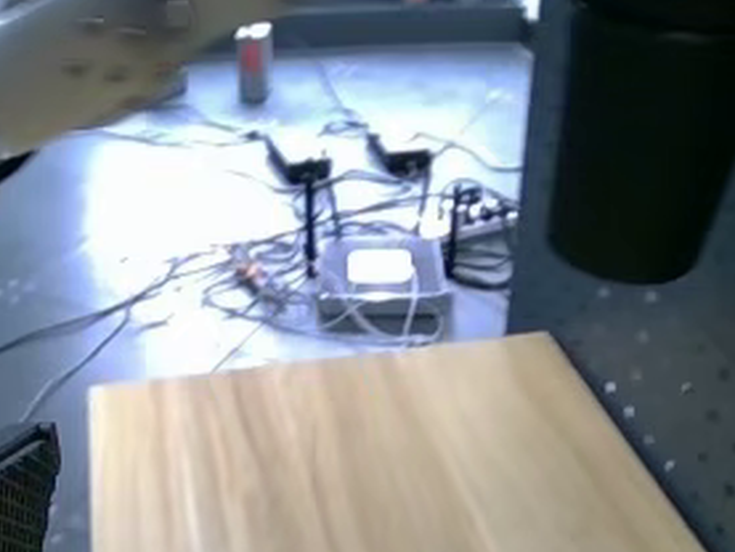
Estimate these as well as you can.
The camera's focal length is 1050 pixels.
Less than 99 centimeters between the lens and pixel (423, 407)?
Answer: yes
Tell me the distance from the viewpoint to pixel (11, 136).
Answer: ~25.9 centimeters
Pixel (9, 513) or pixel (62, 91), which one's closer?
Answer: pixel (9, 513)
